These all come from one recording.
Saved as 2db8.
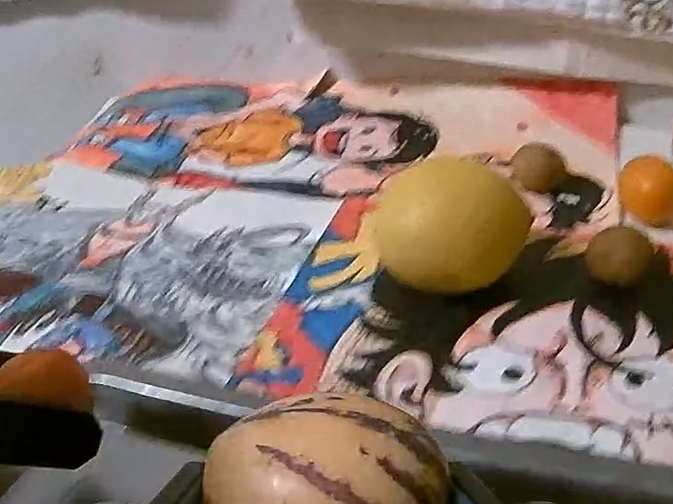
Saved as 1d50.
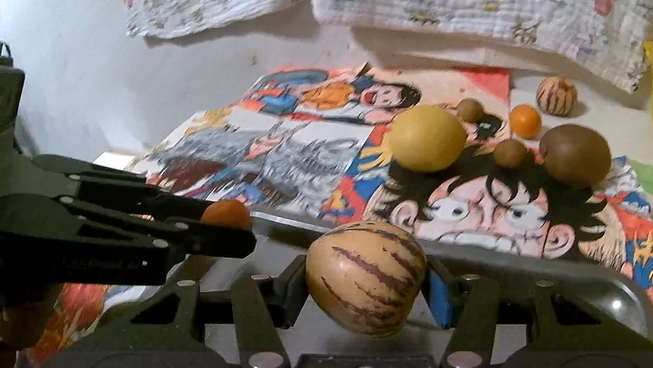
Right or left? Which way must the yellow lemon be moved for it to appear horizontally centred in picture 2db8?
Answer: left
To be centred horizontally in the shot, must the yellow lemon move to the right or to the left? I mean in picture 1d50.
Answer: left
